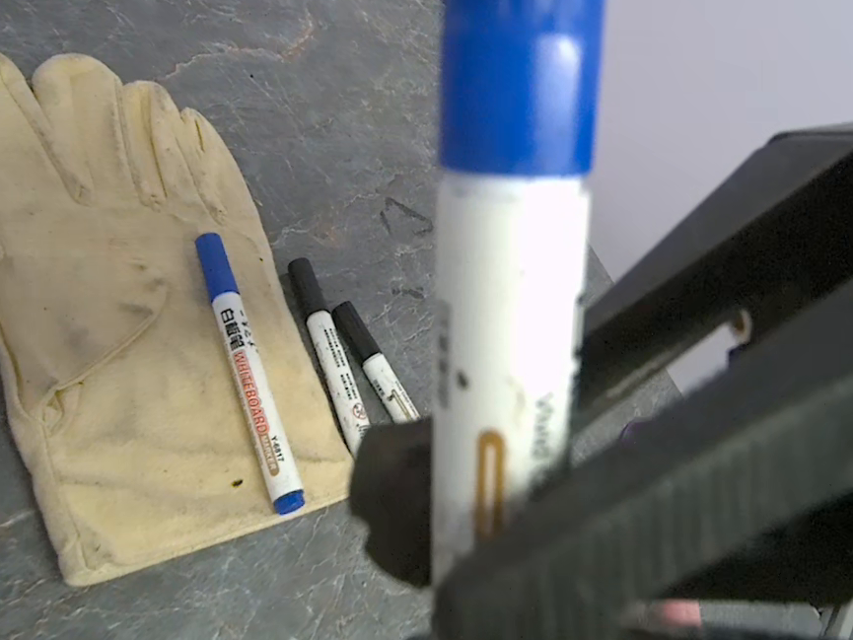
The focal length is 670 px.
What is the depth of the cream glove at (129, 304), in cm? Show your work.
True size ≈ 23.7 cm
Edges: (42, 65), (215, 542)
Size in the image = √((215 − 42)² + (542 − 65)²) = 507 px
Distance from the camera = focal length × true size ÷ size in the image = 670 × 23.7 ÷ 507 = 31.3 cm
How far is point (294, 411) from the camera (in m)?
0.329
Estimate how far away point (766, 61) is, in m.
0.602
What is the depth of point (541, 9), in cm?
5.0
